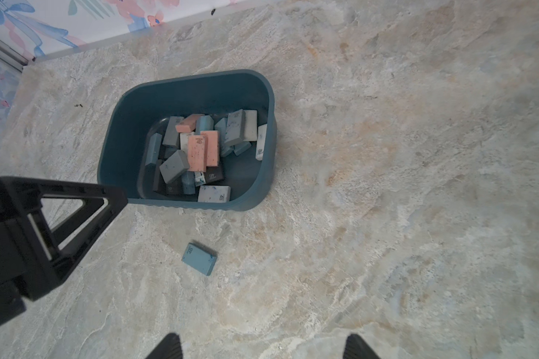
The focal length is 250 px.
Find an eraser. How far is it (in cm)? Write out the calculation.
Pixel: (199, 259)
Opposite edges: (184, 251), (213, 267)
Size in pixels = sqrt((213 - 184)^2 + (267 - 251)^2) = 33 px
True size: about 4.6 cm
Depth = focal length * true size / size in pixels = 250 * 4.6 / 33 = 34.8 cm
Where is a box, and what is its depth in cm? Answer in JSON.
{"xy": [118, 139], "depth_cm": 36.3}
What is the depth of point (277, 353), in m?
0.278
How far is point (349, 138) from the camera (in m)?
0.310
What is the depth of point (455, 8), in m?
0.307
